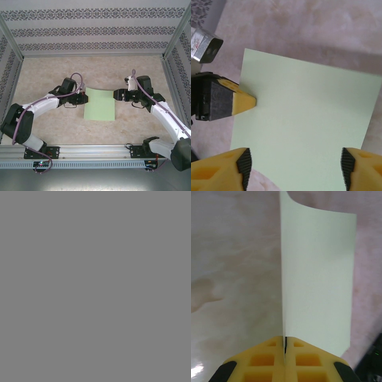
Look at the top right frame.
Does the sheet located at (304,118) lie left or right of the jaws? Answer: right
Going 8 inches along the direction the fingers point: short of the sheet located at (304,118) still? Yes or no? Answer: no
